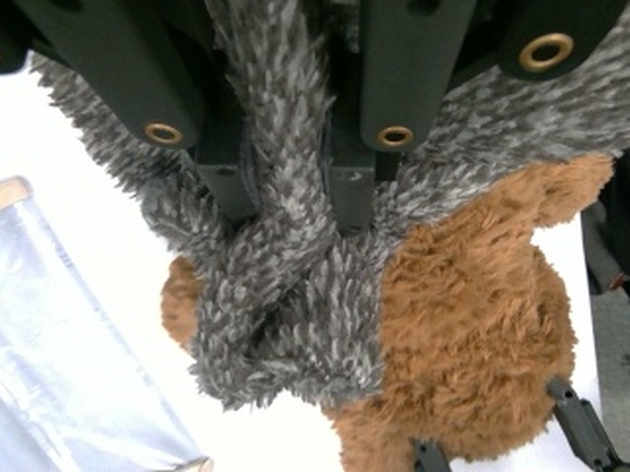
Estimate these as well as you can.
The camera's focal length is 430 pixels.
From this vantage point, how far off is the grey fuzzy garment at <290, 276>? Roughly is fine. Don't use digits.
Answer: nine centimetres
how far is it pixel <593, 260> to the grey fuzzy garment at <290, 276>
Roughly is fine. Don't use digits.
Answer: thirty-nine centimetres
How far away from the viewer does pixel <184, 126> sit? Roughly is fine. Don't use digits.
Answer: seven centimetres
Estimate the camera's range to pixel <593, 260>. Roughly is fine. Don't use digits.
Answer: thirty-eight centimetres
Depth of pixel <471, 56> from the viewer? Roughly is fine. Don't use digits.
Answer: six centimetres
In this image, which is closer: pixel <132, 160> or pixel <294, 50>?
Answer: pixel <294, 50>
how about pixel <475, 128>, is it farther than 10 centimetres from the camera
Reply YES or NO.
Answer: NO
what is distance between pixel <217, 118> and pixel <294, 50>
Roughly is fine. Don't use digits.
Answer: two centimetres
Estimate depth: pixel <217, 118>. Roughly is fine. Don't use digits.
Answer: eight centimetres
